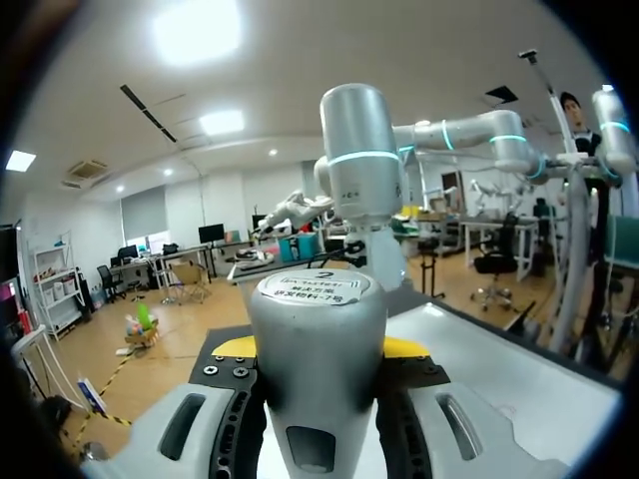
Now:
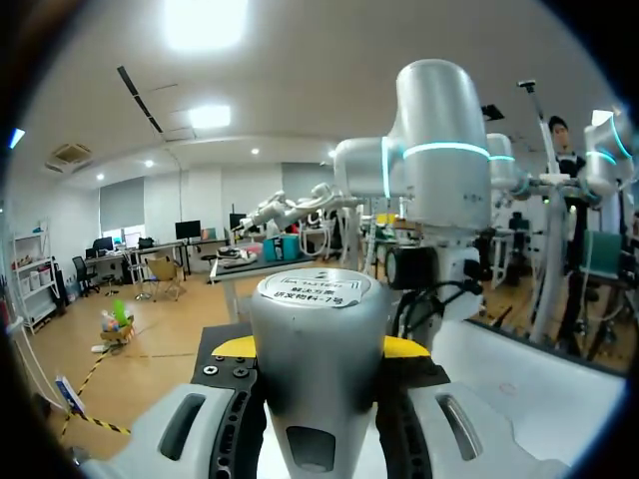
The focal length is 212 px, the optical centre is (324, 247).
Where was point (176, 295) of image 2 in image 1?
[201, 298]
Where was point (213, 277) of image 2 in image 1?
[230, 280]
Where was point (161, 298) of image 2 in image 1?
[186, 301]
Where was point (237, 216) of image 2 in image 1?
[258, 217]
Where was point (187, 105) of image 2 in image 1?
[196, 114]
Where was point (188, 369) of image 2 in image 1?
hidden
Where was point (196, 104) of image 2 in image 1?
[205, 112]
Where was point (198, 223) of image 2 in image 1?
[221, 226]
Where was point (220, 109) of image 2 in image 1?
[230, 114]
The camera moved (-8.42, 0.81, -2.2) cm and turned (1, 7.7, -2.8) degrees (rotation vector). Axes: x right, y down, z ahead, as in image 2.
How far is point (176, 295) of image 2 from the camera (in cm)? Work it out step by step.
Same point in image 1: (201, 298)
Lens distortion: too large to triangulate
Depth by eye ≈ 275.4 cm
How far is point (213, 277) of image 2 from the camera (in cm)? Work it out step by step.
Same point in image 1: (230, 280)
Lens distortion: too large to triangulate
Depth by eye ≈ 116.3 cm
